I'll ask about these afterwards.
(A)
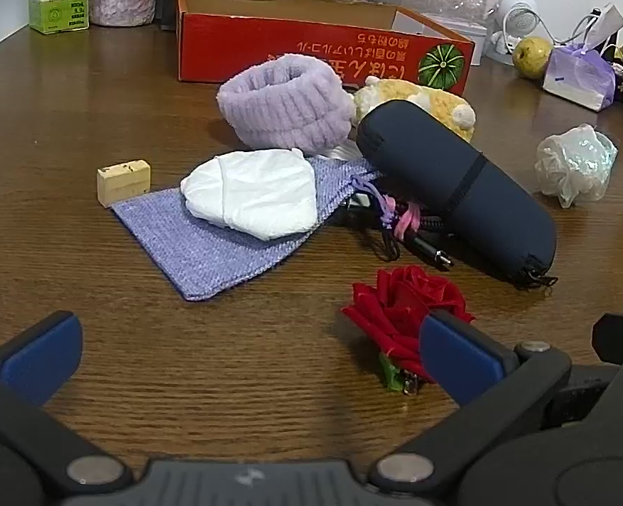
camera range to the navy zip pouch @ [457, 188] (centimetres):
28.8
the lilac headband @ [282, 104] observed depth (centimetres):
33.6
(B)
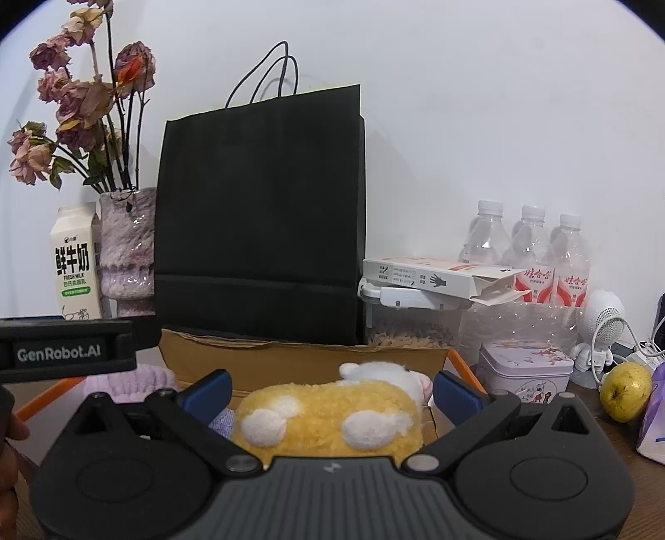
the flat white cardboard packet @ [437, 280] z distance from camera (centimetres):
26.7
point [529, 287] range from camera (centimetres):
32.2
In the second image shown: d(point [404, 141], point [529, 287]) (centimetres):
24.4
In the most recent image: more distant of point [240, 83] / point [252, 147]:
point [240, 83]
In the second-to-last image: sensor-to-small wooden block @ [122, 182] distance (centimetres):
29.1
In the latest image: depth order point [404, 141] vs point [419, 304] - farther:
point [404, 141]
